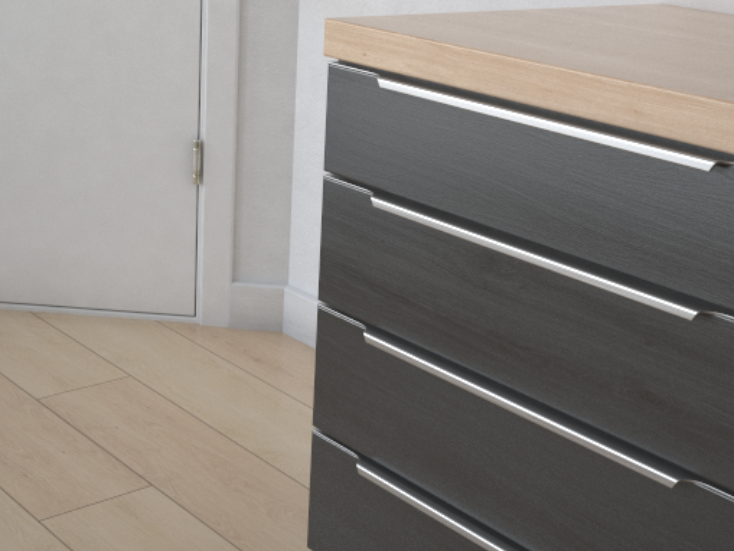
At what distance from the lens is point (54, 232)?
2.55 metres

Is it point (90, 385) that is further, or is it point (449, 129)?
point (90, 385)

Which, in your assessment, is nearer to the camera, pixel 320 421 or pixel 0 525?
pixel 320 421

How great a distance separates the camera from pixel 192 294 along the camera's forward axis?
8.43 feet

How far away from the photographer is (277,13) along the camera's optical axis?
238 centimetres

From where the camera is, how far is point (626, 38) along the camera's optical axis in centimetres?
135

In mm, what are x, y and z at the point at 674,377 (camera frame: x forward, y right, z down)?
(1093, 263, 87)

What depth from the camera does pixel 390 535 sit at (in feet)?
4.72

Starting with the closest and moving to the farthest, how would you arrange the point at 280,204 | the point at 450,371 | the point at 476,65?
1. the point at 476,65
2. the point at 450,371
3. the point at 280,204

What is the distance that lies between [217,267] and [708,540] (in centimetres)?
158

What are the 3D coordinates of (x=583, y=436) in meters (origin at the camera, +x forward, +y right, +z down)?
(1.17, 0.20, 0.15)

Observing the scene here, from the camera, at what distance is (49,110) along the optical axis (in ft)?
8.12

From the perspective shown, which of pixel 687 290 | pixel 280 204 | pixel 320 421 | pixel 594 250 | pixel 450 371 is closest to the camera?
pixel 687 290

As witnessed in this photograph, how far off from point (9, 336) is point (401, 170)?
1373 millimetres

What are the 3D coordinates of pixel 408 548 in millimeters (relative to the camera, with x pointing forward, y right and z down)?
(1416, 46, 295)

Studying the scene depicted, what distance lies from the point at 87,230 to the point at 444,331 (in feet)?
4.57

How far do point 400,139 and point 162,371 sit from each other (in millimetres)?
1153

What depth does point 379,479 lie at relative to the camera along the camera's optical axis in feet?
4.63

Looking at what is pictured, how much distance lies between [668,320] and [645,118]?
0.57 feet

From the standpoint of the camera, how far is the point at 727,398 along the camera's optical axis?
1.05 meters

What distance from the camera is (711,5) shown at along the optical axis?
168 cm

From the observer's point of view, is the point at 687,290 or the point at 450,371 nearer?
the point at 687,290

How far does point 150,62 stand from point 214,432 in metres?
0.74
